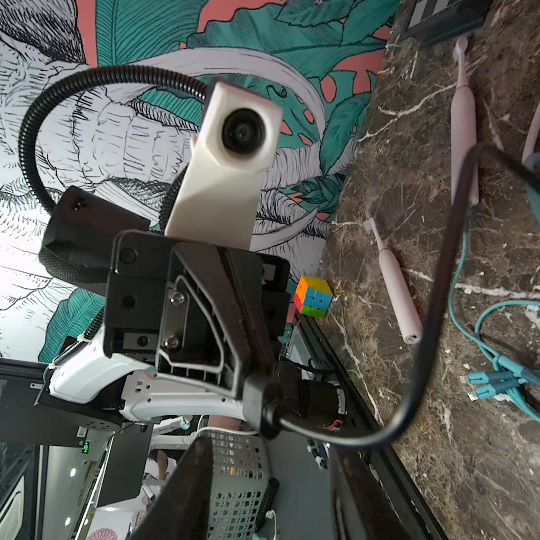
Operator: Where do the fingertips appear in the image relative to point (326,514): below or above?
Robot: In the image, the fingertips are above point (326,514).
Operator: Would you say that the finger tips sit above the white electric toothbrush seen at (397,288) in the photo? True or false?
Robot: False.
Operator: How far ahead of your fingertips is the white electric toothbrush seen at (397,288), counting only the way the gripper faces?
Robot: 28.2 centimetres or so.
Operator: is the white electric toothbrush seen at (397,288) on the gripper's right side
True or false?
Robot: true
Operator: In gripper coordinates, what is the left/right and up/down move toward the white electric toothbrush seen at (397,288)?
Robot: The gripper should go 16.4 centimetres right and 10.5 centimetres down.
